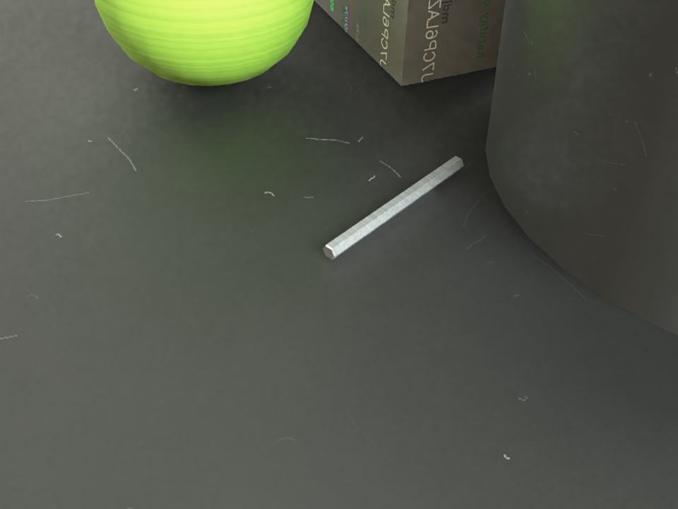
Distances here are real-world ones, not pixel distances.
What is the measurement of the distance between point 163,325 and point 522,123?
12.0cm

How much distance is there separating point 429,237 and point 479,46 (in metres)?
0.114

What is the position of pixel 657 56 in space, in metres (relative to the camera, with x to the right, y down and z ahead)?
(0.074, -0.046, 0.187)

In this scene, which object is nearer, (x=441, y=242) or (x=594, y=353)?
(x=594, y=353)

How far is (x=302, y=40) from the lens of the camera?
1.166ft

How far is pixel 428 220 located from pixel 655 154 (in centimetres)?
7.9

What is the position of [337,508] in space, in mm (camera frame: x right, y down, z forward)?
(0, 56, 178)

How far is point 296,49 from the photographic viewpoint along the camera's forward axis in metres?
0.349

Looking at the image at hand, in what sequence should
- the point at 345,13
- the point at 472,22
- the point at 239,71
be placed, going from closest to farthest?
the point at 239,71 < the point at 472,22 < the point at 345,13

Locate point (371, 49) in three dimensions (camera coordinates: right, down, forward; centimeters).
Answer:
(1.4, -8.6, 34.1)

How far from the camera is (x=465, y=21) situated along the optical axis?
0.318 meters

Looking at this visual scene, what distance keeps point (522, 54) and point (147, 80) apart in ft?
0.518

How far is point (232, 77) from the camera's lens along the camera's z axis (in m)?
0.300

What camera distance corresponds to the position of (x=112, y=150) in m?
0.285

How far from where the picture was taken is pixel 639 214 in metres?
0.211

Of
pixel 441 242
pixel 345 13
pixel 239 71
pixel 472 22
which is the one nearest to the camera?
pixel 441 242

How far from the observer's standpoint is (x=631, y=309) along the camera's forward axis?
0.228 metres

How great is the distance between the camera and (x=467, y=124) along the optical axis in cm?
30.5

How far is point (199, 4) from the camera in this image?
0.891 ft

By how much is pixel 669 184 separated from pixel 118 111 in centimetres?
19.9

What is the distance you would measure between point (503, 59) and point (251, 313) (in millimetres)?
114

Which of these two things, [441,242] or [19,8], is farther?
[19,8]

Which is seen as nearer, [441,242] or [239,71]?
[441,242]
